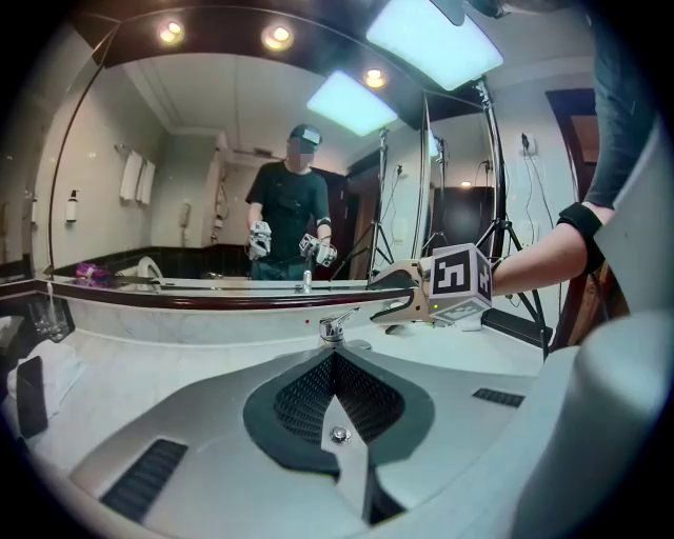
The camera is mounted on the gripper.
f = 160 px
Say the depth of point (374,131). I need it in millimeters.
The camera is 765 mm from point (374,131).

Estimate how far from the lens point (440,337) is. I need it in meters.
Approximately 0.477 m.

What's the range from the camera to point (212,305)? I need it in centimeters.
Approximately 30.0 cm.

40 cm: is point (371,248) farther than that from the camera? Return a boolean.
True

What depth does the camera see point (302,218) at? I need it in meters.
It's about 0.989 m away.

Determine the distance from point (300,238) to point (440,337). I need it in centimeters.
That's roughly 91.1 cm.

